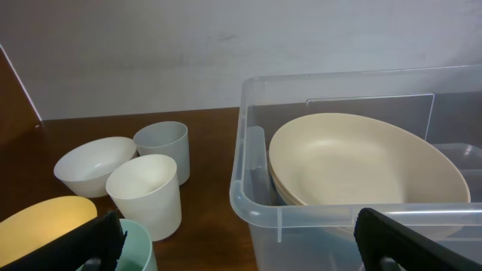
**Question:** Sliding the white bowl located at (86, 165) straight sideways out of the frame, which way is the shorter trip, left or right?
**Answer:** left

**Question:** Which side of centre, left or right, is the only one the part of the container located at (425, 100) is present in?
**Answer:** right

